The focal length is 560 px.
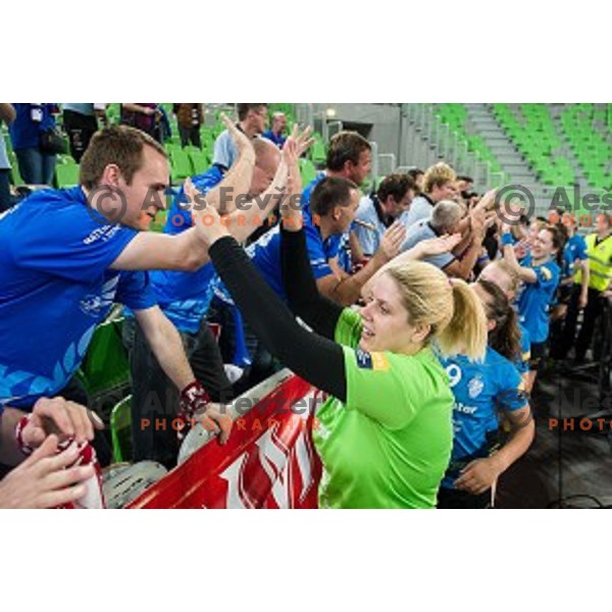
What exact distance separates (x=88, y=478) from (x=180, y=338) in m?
0.97

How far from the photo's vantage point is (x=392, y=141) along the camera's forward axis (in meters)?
6.30

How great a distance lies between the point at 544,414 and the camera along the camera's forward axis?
429 cm

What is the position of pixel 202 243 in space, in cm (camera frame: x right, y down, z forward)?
(-26, -16, 139)

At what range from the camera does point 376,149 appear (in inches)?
258

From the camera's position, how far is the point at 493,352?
2010mm

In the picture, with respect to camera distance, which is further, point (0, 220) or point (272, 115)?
point (272, 115)

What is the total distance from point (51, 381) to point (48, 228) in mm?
549

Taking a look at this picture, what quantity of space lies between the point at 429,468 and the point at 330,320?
1.82 ft

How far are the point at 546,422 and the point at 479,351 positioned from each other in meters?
2.92

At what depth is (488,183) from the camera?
6414mm

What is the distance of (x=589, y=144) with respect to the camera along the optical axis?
6.55 m

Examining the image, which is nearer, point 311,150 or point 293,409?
point 293,409

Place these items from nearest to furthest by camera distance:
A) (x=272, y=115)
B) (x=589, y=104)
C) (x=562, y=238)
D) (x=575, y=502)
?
(x=589, y=104) < (x=575, y=502) < (x=562, y=238) < (x=272, y=115)

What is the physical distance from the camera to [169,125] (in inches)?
240

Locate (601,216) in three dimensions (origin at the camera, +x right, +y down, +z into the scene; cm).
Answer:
(291, -88, 546)

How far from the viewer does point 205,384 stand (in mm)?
2395

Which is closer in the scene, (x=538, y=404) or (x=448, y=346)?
(x=448, y=346)

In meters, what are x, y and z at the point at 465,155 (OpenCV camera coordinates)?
(1.87, -1.76, 6.51)

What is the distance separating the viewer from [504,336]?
2232mm

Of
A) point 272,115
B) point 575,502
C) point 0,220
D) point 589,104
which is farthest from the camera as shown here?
point 272,115

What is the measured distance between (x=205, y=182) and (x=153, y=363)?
89 cm

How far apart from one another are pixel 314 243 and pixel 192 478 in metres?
1.08
